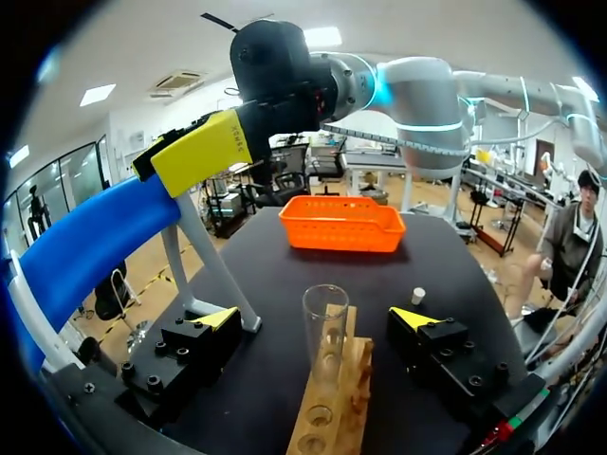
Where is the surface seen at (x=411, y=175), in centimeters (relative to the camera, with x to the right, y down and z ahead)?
(91.0, -57.2, 165.5)

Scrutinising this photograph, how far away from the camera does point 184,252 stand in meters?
1.914

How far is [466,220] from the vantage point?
228.5 centimetres

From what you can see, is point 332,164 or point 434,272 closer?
point 434,272

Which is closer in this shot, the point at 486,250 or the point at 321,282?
the point at 321,282

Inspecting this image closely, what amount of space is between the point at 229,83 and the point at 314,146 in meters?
2.576

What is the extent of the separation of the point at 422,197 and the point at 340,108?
11.360ft

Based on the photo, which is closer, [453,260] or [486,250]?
[453,260]

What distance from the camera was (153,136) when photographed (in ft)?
10.028

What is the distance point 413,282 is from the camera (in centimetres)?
36.9

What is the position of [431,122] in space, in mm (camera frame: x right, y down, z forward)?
(145, -141, 187)

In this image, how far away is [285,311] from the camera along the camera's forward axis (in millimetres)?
332

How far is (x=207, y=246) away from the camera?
22.4cm

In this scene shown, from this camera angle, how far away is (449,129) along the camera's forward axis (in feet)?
0.601

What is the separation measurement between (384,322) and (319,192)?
2.945m

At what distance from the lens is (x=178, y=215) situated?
0.636ft

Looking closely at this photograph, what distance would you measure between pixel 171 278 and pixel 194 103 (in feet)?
15.685

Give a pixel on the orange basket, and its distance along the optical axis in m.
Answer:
(340, 223), 0.431 m

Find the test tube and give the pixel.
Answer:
(326,328)
